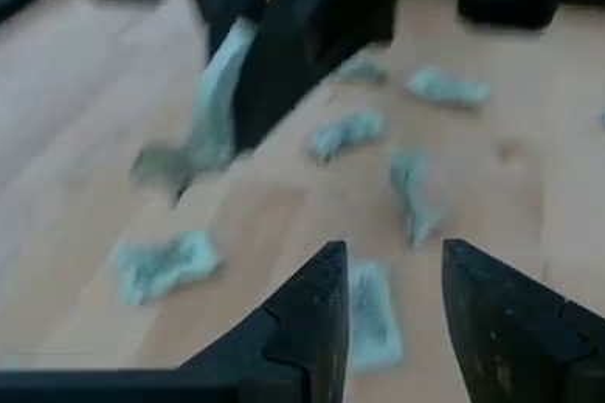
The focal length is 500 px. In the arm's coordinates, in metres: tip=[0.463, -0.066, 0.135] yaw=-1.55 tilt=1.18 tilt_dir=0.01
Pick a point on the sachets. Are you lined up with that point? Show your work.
Sachets: pixel (163, 264)
Spot straight below the gripper: below the picture
Offset right in the picture ~ -0.107 m
Offset up in the picture ~ 0.099 m
Picture right, in the arm's axes = (cos(yaw), sin(yaw)) = (cos(-1.55), sin(-1.55)) = (0.021, -1.000)
Picture up, in the arm's axes = (-sin(yaw), cos(yaw)) = (1.000, 0.021)
Move = offset right * picture right + offset up * picture up = -0.107 * (0.021, -1.000) + 0.099 * (1.000, 0.021) = (0.097, 0.109) m
Goal = tip + move = (0.463, -0.066) + (0.097, 0.109) = (0.560, 0.043) m
Length of the move = sqrt(0.097**2 + 0.109**2) = 0.146 m
Lined up (within 0.02 m)? 0.146 >= 0.02, so no
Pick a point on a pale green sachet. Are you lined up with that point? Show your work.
Pale green sachet: pixel (221, 93)
Spot straight below the gripper: below the picture
Offset right in the picture ~ -0.041 m
Offset up in the picture ~ 0.040 m
Picture right, in the arm's axes = (cos(yaw), sin(yaw)) = (cos(-1.55), sin(-1.55)) = (0.021, -1.000)
Picture up, in the arm's axes = (-sin(yaw), cos(yaw)) = (1.000, 0.021)
Move = offset right * picture right + offset up * picture up = -0.041 * (0.021, -1.000) + 0.040 * (1.000, 0.021) = (0.039, 0.042) m
Goal = tip + move = (0.463, -0.066) + (0.039, 0.042) = (0.502, -0.024) m
Length of the move = sqrt(0.039**2 + 0.042**2) = 0.057 m
Lined up (within 0.02 m)? 0.057 >= 0.02, so no
